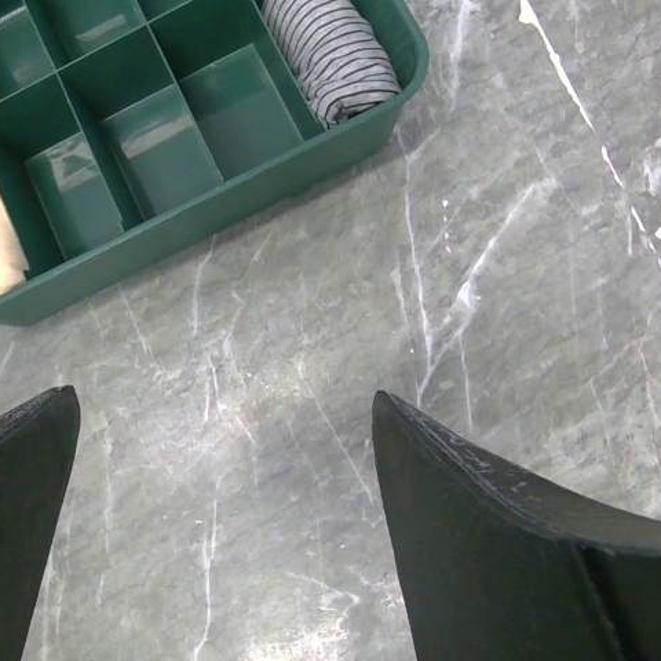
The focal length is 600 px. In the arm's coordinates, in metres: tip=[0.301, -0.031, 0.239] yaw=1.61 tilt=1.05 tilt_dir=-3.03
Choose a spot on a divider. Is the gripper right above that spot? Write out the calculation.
Divider: pixel (230, 69)
Where the gripper would land: (284, 421)
Error right in the picture ≈ -0.034 m
Error up in the picture ≈ 0.234 m
Picture right, in the arm's axes = (cos(yaw), sin(yaw)) = (cos(1.61), sin(1.61)) = (-0.039, 0.999)
Picture up, in the arm's axes = (-sin(yaw), cos(yaw)) = (-0.999, -0.039)
Move = error right × picture right + error up × picture up = -0.034 × (-0.039, 0.999) + 0.234 × (-0.999, -0.039) = (-0.232, -0.043) m
New position = tip + move = (0.301, -0.031) + (-0.232, -0.043) = (0.069, -0.074) m
Distance to move = √((-0.232)² + (-0.043)²) = 0.236 m
Lined up (within 0.02 m)? 0.236 ≥ 0.02, so no
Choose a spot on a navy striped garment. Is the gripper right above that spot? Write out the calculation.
Navy striped garment: pixel (324, 35)
Where the gripper would land: (284, 421)
Error right in the picture ≈ 0.028 m
Error up in the picture ≈ 0.210 m
Picture right, in the arm's axes = (cos(yaw), sin(yaw)) = (cos(1.61), sin(1.61)) = (-0.039, 0.999)
Picture up, in the arm's axes = (-sin(yaw), cos(yaw)) = (-0.999, -0.039)
Move = error right × picture right + error up × picture up = 0.028 × (-0.039, 0.999) + 0.210 × (-0.999, -0.039) = (-0.211, 0.020) m
New position = tip + move = (0.301, -0.031) + (-0.211, 0.020) = (0.090, -0.011) m
Distance to move = √((-0.211)² + 0.020²) = 0.212 m
Lined up (within 0.02 m)? 0.212 ≥ 0.02, so no
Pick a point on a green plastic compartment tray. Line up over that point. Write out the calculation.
Green plastic compartment tray: pixel (141, 124)
Where the gripper would land: (284, 421)
Error right in the picture ≈ -0.095 m
Error up in the picture ≈ 0.198 m
Picture right, in the arm's axes = (cos(yaw), sin(yaw)) = (cos(1.61), sin(1.61)) = (-0.039, 0.999)
Picture up, in the arm's axes = (-sin(yaw), cos(yaw)) = (-0.999, -0.039)
Move = error right × picture right + error up × picture up = -0.095 × (-0.039, 0.999) + 0.198 × (-0.999, -0.039) = (-0.194, -0.103) m
New position = tip + move = (0.301, -0.031) + (-0.194, -0.103) = (0.107, -0.134) m
Distance to move = √((-0.194)² + (-0.103)²) = 0.220 m
Already lined up (within 0.02 m)? 0.220 ≥ 0.02, so no
